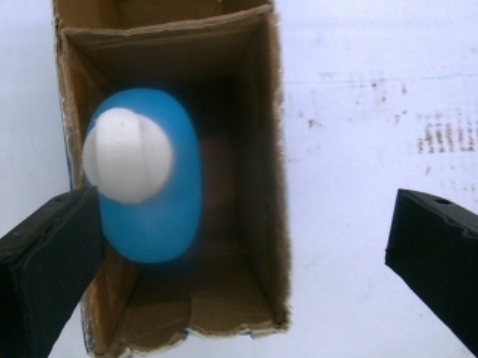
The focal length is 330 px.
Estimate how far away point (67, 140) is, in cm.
14.7
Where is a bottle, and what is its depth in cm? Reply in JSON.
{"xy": [156, 217], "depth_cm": 14.5}
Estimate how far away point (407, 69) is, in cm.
32.6
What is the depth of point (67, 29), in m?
0.14
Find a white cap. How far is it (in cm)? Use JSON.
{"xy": [127, 155], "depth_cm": 11.2}
